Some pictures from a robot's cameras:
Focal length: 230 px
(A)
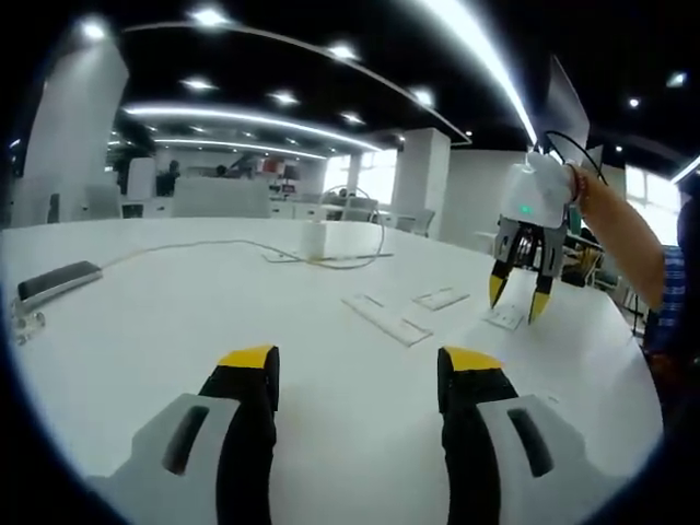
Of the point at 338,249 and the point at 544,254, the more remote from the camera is the point at 338,249.
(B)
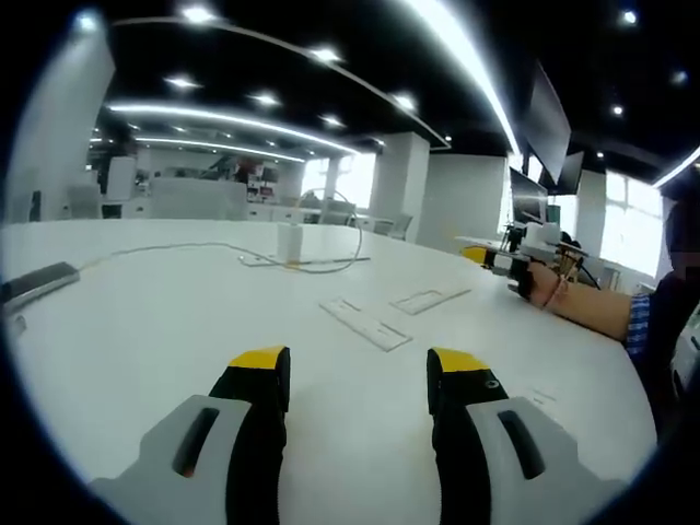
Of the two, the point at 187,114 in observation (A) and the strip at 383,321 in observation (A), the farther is the point at 187,114 in observation (A).
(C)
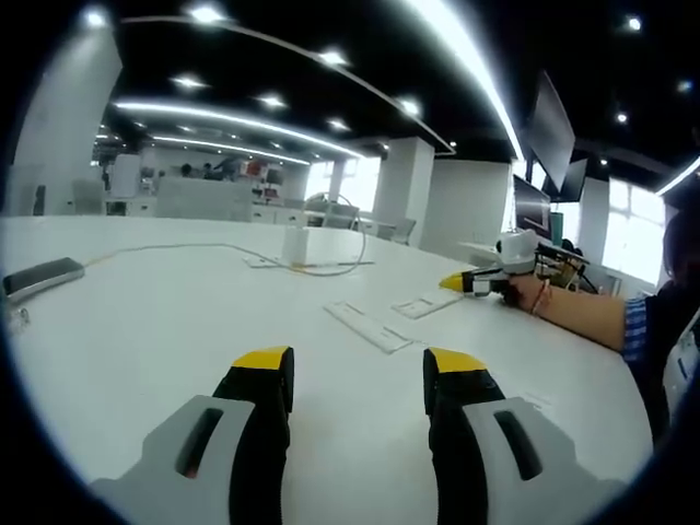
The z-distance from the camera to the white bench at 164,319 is 0.161 m.
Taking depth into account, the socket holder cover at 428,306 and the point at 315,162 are 5.936 m apart.
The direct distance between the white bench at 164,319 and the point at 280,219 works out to 2.393 m.
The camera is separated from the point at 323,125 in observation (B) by 4.170 m.
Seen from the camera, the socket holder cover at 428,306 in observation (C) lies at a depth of 0.328 m.
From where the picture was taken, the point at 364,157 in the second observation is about 5.087 m away.
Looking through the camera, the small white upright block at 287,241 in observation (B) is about 0.401 m away.
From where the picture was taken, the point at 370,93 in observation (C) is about 2.869 m away.
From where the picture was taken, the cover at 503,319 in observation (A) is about 0.256 m away.
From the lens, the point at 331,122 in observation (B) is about 4.037 m away.
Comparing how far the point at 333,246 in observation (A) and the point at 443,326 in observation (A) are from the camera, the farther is the point at 333,246 in observation (A).
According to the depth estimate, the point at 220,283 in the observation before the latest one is 0.278 m from the camera.
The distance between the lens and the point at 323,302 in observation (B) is 0.279 m.
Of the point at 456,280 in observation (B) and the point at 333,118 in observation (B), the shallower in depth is the point at 456,280 in observation (B).
